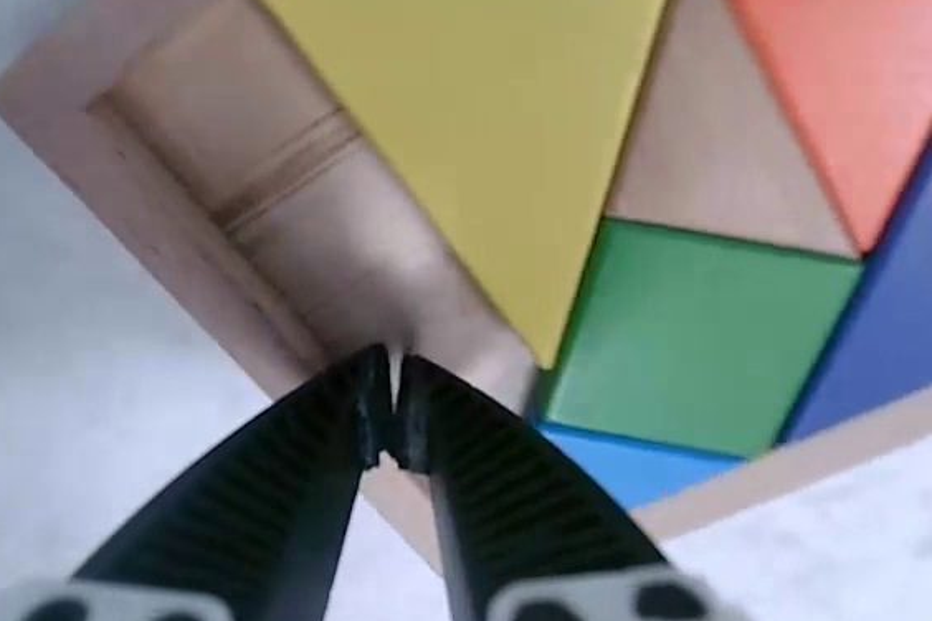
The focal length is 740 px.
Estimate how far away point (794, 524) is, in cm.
18.1
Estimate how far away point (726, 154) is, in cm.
13.1
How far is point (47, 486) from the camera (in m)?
0.158
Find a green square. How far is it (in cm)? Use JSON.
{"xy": [699, 329], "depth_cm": 14.5}
